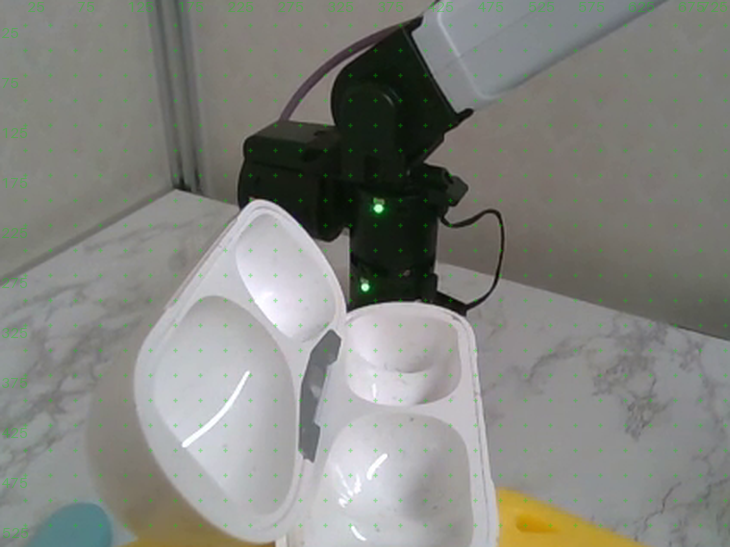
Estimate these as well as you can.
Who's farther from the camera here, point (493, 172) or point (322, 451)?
point (493, 172)
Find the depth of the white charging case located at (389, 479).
approximately 2.8 in
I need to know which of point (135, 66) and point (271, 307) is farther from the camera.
point (135, 66)
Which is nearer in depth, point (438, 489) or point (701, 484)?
point (438, 489)
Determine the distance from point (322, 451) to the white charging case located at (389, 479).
approximately 0.3 in
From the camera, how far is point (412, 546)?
approximately 2.5 in
